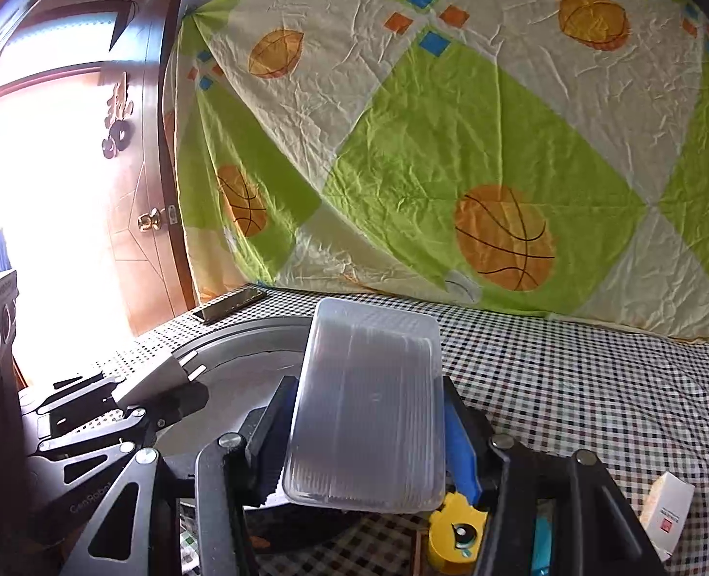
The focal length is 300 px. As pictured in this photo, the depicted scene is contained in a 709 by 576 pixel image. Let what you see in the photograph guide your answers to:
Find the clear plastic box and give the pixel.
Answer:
(368, 408)

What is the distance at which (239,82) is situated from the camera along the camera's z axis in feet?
1.568

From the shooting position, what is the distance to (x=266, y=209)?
0.574 m

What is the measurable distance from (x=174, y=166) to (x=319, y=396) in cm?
83.6

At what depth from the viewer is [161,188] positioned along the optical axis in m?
0.663

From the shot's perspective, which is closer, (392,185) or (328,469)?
(328,469)

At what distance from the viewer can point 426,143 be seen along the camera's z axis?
0.386m

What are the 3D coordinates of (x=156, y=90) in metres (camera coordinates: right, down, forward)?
(-0.558, -0.565, 0.559)

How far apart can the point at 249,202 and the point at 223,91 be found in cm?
28.6

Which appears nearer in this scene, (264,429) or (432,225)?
(264,429)

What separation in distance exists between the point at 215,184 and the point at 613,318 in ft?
2.707

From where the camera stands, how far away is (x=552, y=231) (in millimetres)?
346

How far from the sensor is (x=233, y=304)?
570mm

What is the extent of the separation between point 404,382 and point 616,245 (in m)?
0.420

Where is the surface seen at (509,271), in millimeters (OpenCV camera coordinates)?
(229, -27, 401)

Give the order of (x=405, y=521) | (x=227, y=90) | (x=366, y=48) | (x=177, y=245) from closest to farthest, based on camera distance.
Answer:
1. (x=405, y=521)
2. (x=366, y=48)
3. (x=227, y=90)
4. (x=177, y=245)

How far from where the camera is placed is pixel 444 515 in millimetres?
126

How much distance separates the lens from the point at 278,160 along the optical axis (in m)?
0.531
